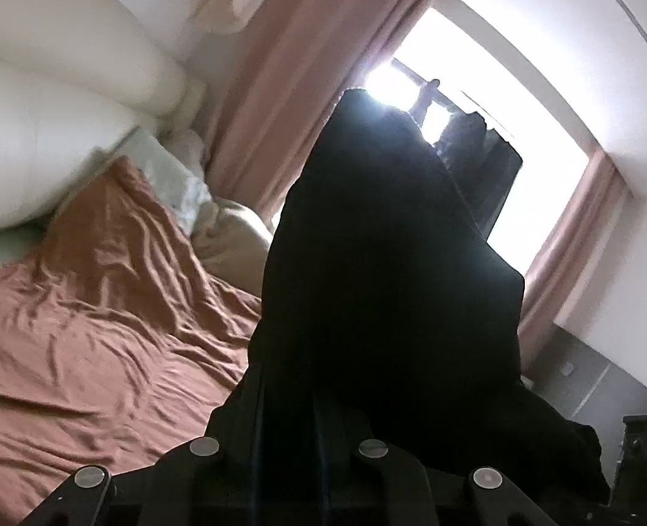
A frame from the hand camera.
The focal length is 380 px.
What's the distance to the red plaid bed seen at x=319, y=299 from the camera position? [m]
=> No red plaid bed in view, so I can't say.
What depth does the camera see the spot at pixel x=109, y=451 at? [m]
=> Approximately 0.421m
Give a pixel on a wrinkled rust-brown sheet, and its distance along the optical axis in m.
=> x=57, y=341, 0.538m
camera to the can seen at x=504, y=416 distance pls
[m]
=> I don't see any can in this image.
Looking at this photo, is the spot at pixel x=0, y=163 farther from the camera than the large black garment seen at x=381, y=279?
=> Yes
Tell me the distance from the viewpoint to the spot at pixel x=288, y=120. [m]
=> Approximately 1.804m
